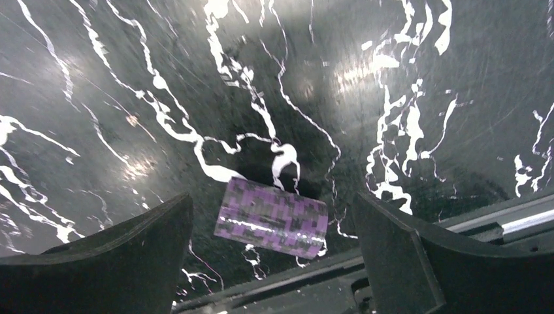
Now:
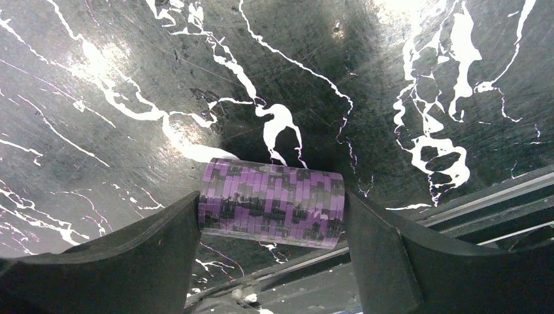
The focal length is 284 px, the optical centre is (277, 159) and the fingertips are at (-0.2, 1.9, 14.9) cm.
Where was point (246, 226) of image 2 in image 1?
[254, 230]
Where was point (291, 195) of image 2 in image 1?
[291, 210]
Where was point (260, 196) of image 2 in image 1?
[269, 207]
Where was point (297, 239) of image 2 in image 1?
[290, 245]
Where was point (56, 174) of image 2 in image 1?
[82, 174]
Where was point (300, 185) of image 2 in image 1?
[297, 204]
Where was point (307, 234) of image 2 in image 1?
[298, 242]
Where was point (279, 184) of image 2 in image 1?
[283, 201]
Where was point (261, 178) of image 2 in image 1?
[270, 195]
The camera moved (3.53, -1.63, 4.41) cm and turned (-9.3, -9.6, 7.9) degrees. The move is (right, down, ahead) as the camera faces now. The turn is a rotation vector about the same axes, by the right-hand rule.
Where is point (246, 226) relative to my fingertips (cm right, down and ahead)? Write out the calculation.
Match in image 1: (254, 230)
Lens distortion: small
With the camera's turn undone = (254, 230) rotated by (9.3, 9.6, -7.9) degrees = (308, 182)
Parallax in x = 308 - 246 = 62 px
Pixels from centre = 308 - 277 = 31 px
Depth = (focal length * move right - pixels from centre * move ahead) / parallax = (284 * 3.53 - 31 * 4.41) / 62 = (1002.52 - 136.71) / 62 = 865.81 / 62 = 14.0 cm
Right of the camera = (x - centre x) * depth / focal length = (246 - 277) * 14.0 / 284 = -1.5 cm
Down from the camera = (y - centre y) * depth / focal length = (226 - 159) * 14.0 / 284 = 3.3 cm
Offset = (right, down, depth) - fingertips = (-1.5, 3.3, 14.0) - (-0.2, 1.9, 14.9) = (-1.3, 1.4, -0.9) cm
Between the fingers? yes
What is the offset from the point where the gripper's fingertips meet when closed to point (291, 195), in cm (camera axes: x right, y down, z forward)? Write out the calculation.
Match in image 1: (291, 210)
Lens distortion: small
With the camera's turn undone = (291, 210) rotated by (9.3, 9.6, -7.9) degrees = (343, 158)
Parallax in x = 343 - 291 = 52 px
Pixels from centre = 343 - 277 = 66 px
Depth = (focal length * move right - pixels from centre * move ahead) / parallax = (284 * 3.53 - 66 * 4.41) / 52 = (1002.52 - 291.06) / 52 = 711.46 / 52 = 13.7 cm
Right of the camera = (x - centre x) * depth / focal length = (291 - 277) * 13.7 / 284 = 0.7 cm
Down from the camera = (y - centre y) * depth / focal length = (195 - 159) * 13.7 / 284 = 1.7 cm
Offset = (right, down, depth) - fingertips = (0.7, 1.7, 13.7) - (-0.2, 1.9, 14.9) = (0.9, -0.2, -1.2) cm
Between the fingers? maybe
